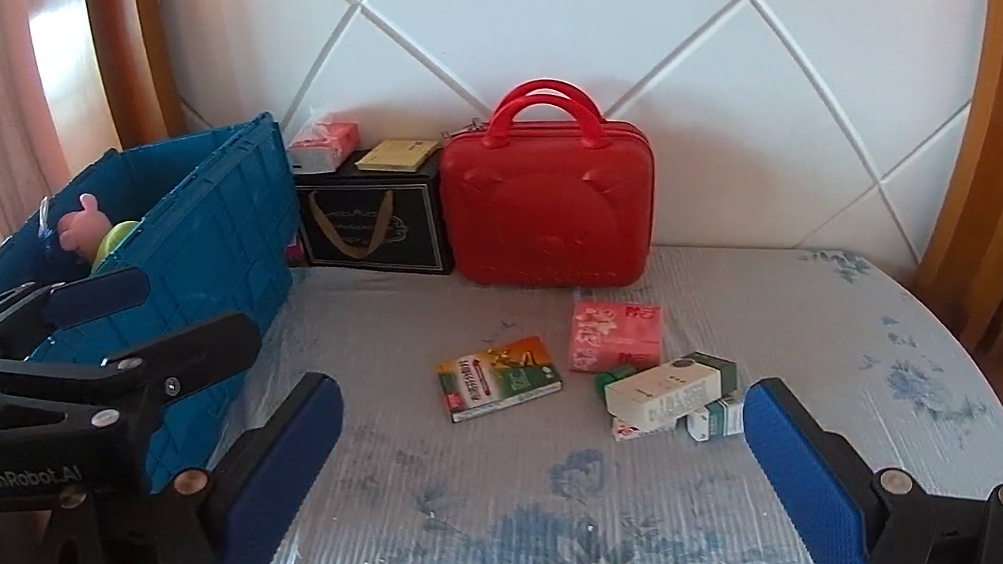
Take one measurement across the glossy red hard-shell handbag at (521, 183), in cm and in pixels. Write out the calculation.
Real size ≈ 28.9 cm
Endpoints: (440, 183), (653, 183)
Size in pixels = 653 - 440 = 213 px
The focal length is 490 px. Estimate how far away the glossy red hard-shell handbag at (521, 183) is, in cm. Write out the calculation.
Distance from the camera = focal length * real size / size in pixels = 490 * 28.9 / 213 = 66.5 cm
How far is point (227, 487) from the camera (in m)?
0.064
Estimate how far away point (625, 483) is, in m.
0.470
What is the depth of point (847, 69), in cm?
62.9
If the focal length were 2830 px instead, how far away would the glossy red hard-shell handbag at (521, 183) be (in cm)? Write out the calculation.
Distance from the camera = focal length * real size / size in pixels = 2830 * 28.9 / 213 = 384.0 cm
